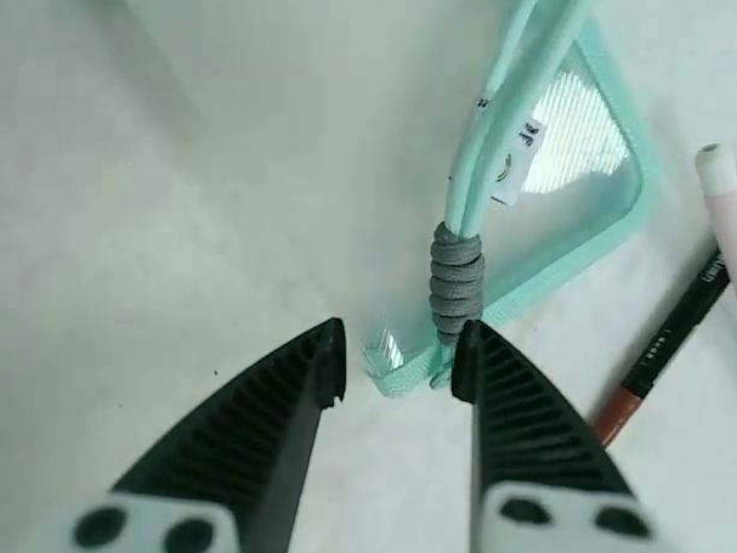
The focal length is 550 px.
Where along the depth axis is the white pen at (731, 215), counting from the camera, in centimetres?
20.1 centimetres.

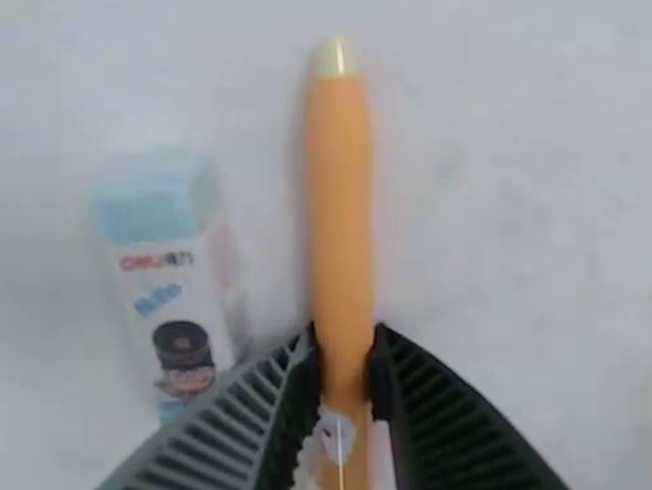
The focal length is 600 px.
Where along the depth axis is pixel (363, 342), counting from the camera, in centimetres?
12.2 centimetres.

